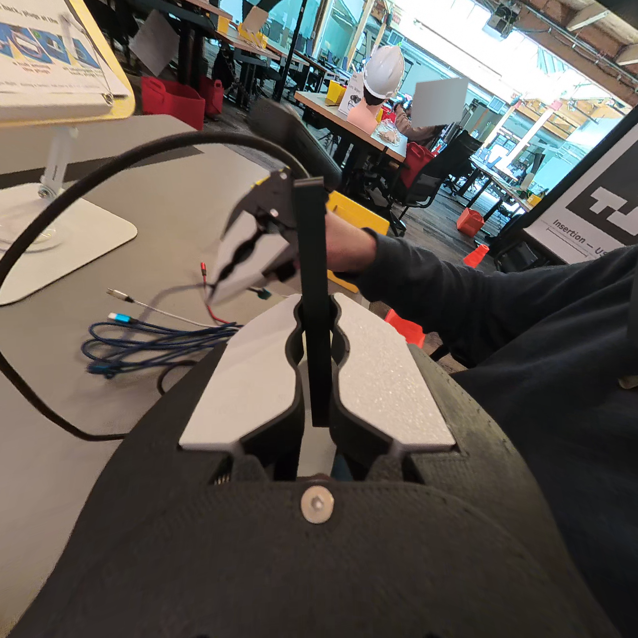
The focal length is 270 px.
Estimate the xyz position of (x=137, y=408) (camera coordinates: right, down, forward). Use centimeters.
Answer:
(-18.9, 9.3, 27.9)

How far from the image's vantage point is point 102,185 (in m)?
0.481

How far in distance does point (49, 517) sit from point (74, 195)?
247 mm

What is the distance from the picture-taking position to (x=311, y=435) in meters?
0.336

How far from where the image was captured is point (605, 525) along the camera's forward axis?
0.575 feet

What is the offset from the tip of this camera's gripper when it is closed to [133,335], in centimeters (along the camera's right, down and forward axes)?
(-22.7, 3.1, 18.4)

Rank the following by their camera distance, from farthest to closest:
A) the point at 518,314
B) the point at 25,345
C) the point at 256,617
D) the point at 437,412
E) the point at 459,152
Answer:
the point at 459,152
the point at 518,314
the point at 25,345
the point at 437,412
the point at 256,617

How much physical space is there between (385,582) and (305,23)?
23.353 ft

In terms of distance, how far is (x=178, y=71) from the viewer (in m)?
2.597

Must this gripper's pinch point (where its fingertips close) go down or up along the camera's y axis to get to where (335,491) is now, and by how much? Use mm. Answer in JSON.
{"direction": "down", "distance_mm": 43}

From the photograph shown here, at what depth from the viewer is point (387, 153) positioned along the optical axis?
163.1cm

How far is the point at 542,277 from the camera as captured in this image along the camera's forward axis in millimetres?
361

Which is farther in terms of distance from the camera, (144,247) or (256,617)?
(144,247)

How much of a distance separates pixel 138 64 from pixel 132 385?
4366 mm

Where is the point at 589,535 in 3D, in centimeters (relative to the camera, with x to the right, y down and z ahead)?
(18.0, 14.4, 17.7)

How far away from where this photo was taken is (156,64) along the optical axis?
2730mm

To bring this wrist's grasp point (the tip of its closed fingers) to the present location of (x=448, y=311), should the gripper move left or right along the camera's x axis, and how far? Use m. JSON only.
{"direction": "right", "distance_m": 0.192}

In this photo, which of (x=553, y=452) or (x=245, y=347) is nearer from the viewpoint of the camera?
(x=245, y=347)

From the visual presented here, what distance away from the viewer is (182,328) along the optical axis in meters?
0.360

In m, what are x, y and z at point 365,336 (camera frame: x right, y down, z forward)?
(0.017, 0.006, 0.097)

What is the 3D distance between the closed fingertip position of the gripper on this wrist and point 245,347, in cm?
6.0

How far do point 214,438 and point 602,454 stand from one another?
11.32 inches

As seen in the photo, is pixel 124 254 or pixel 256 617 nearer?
pixel 256 617

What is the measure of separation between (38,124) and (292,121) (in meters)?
0.286

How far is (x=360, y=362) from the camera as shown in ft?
0.280

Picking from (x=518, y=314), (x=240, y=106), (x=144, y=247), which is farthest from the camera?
(x=240, y=106)

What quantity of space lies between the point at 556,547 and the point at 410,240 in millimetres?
3286
